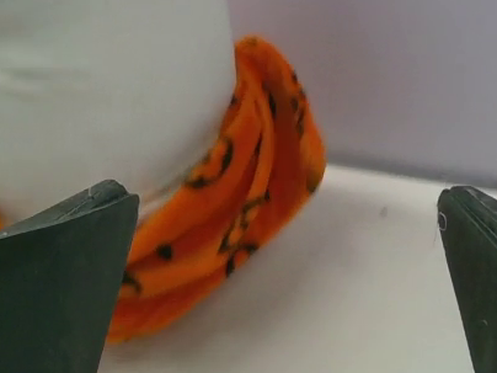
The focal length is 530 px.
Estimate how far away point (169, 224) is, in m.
0.504
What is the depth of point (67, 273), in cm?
10.6
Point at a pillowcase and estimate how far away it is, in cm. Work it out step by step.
Position in the image: (257, 170)
Edge pixels: (155, 331), (298, 79)
Apparent size = sqrt((298 - 155)^2 + (331 - 79)^2) = 290 px
True size: about 31.6 cm
Distance = focal length * true size / apparent size = 530 * 31.6 / 290 = 57.8 cm
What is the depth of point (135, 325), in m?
0.553
